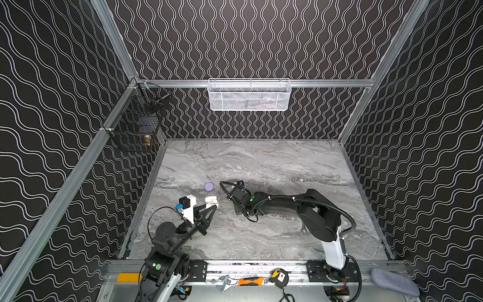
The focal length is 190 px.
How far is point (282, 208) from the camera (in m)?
0.577
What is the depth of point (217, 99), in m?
0.882
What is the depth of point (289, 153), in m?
1.170
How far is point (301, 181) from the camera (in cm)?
103.7
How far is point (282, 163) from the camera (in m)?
1.119
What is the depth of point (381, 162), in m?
0.907
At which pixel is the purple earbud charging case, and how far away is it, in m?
(209, 186), 1.004 m
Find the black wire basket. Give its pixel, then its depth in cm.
(134, 125), 95.8 cm
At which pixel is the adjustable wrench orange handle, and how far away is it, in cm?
(229, 282), 73.3 cm
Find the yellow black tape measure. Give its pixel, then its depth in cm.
(279, 277), 72.1 cm
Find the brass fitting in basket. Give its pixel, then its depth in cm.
(147, 137), 83.2 cm
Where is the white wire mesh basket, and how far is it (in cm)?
(228, 95), 103.8 cm
